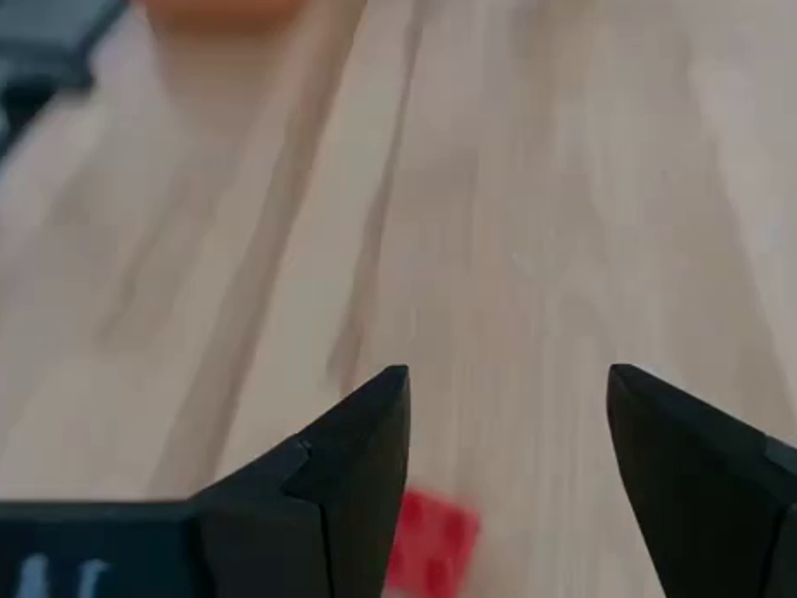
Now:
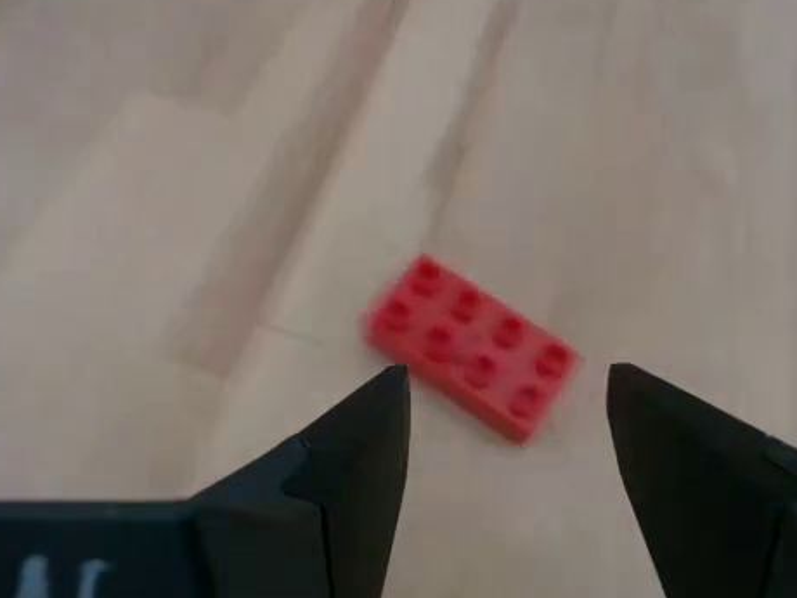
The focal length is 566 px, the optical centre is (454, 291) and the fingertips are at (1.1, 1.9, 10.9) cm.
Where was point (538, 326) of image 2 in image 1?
[437, 498]
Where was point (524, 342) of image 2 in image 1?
[426, 517]
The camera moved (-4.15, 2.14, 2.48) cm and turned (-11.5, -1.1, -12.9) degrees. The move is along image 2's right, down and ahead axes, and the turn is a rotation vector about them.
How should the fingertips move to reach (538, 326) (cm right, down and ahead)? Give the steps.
In image 1: (437, 498)
Lens distortion: small
Corrected for the turn = (437, 498) rotated by (11.5, 1.1, 12.9) degrees = (417, 370)
Disparity in x = 417 - 538 = -121 px
Pixels from centre = 417 - 454 = -37 px
Depth = (focal length * move right - pixels from centre * move ahead) / disparity = (566 * (-4.15) - (-37) * 2.48) / (-121) = (-2348.9 - (-91.76)) / (-121) = -2257.14 / (-121) = 18.7 cm
Right of the camera = (x - centre x) * depth / focal length = (538 - 454) * 18.7 / 566 = 2.8 cm
Down from the camera = (y - centre y) * depth / focal length = (326 - 291) * 18.7 / 566 = 1.2 cm
From the fingertips = (right, down, depth) - fingertips = (2.8, 1.2, 18.7) - (1.1, 1.9, 10.9) = (1.7, -0.7, 7.8) cm
Between the fingers? no
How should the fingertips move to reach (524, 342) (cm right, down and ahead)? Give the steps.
In image 1: (426, 517)
Lens distortion: small
Corrected for the turn = (426, 517) rotated by (11.5, 1.1, 12.9) degrees = (403, 384)
Disparity in x = 403 - 524 = -121 px
Pixels from centre = 403 - 454 = -51 px
Depth = (focal length * move right - pixels from centre * move ahead) / disparity = (566 * (-4.15) - (-51) * 2.48) / (-121) = (-2348.9 - (-126.48)) / (-121) = -2222.42 / (-121) = 18.4 cm
Right of the camera = (x - centre x) * depth / focal length = (524 - 454) * 18.4 / 566 = 2.3 cm
Down from the camera = (y - centre y) * depth / focal length = (342 - 291) * 18.4 / 566 = 1.7 cm
From the fingertips = (right, down, depth) - fingertips = (2.3, 1.7, 18.4) - (1.1, 1.9, 10.9) = (1.2, -0.2, 7.5) cm
Between the fingers? no
